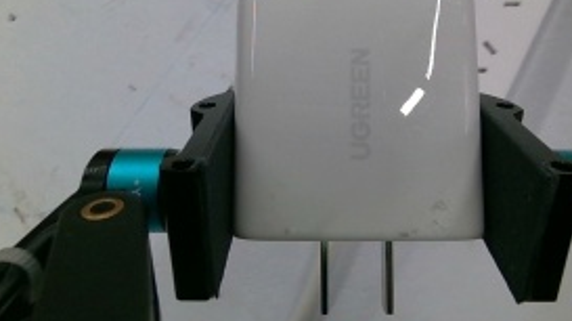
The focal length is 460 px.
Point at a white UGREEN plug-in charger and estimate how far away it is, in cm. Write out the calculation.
Position in the image: (357, 95)
Endpoints: (235, 111), (478, 111)
Size in the image = 478 − 235 = 243 px
Real size ≈ 5.0 cm
Depth = focal length × real size / size in the image = 460 × 5.0 / 243 = 9.5 cm
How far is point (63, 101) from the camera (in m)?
0.257
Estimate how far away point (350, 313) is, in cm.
20.4
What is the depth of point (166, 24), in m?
0.271
